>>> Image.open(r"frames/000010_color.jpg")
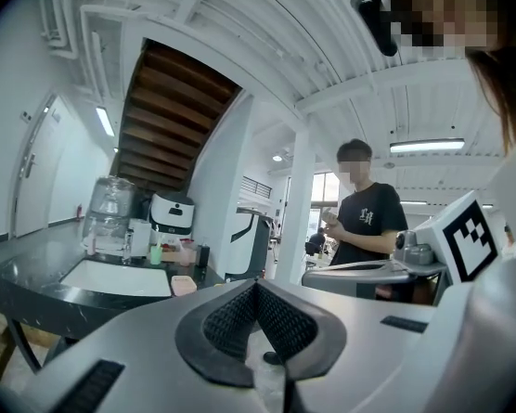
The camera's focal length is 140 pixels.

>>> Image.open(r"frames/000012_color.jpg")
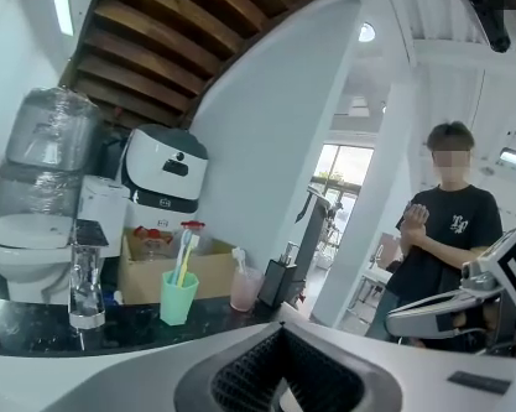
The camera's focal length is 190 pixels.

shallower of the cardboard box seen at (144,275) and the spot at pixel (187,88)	the cardboard box seen at (144,275)
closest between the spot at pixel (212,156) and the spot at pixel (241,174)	the spot at pixel (241,174)
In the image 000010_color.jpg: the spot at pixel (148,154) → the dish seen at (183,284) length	231 centimetres
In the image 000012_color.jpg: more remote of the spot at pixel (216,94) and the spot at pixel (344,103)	the spot at pixel (344,103)
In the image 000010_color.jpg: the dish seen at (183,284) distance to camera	51 centimetres
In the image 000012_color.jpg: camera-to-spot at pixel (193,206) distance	131 centimetres
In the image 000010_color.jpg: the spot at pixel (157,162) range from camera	214 centimetres
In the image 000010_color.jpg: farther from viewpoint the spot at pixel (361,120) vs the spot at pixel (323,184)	the spot at pixel (323,184)
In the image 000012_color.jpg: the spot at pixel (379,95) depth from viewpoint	353 centimetres
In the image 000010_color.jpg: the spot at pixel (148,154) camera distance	185 centimetres
